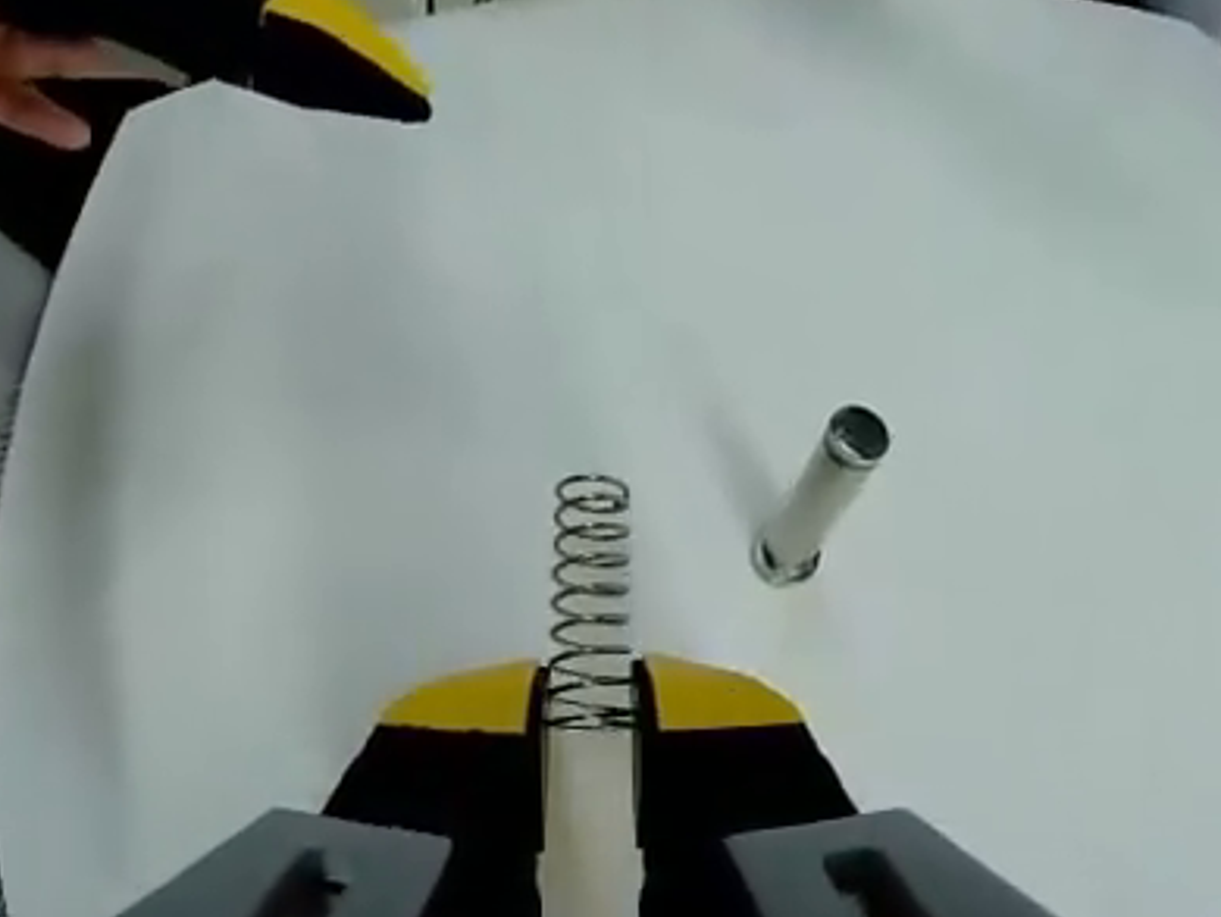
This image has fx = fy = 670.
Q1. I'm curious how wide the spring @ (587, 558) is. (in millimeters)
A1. It's about 18 mm across.

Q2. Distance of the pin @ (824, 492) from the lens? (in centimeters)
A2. The pin @ (824, 492) sits about 11.5 cm away.

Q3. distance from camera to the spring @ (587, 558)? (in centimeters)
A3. Roughly 15.5 cm from the viewpoint.

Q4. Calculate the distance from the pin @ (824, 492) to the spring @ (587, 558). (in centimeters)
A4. About 6.3 cm, straight-line.

